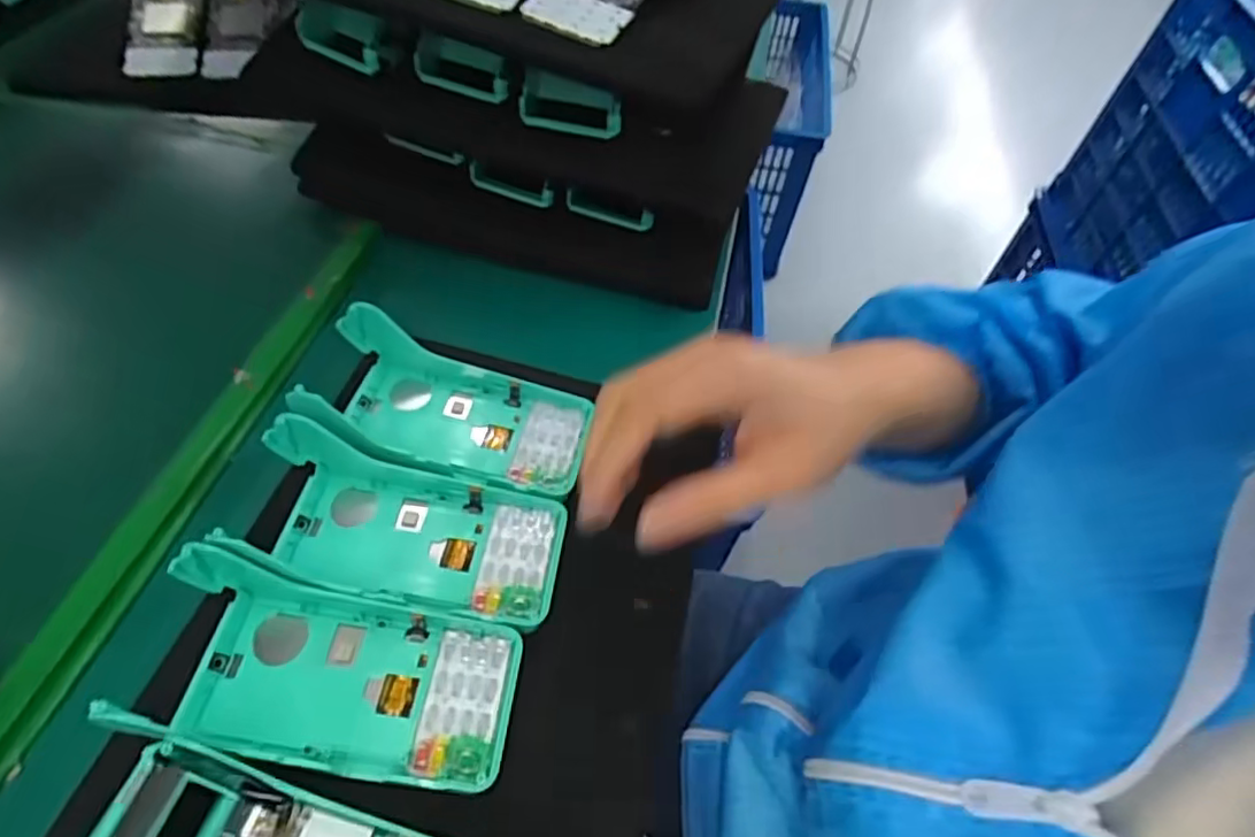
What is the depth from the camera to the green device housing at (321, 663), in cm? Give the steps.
Opposite edges: (169, 574), (517, 680)
True size parallel to the image plane ≈ 16.9 cm
Size in pixels = √((517 - 169)² + (680 - 574)²) = 364 px
Focal length ≈ 670 px
Depth = focal length · true size / size in pixels = 670 · 16.9 / 364 = 31.1 cm
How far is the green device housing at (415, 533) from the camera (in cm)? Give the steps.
Opposite edges: (263, 441), (562, 542)
True size parallel to the image plane ≈ 16.9 cm
Size in pixels = √((562 - 263)² + (542 - 441)²) = 316 px
Depth = focal length · true size / size in pixels = 670 · 16.9 / 316 = 35.8 cm
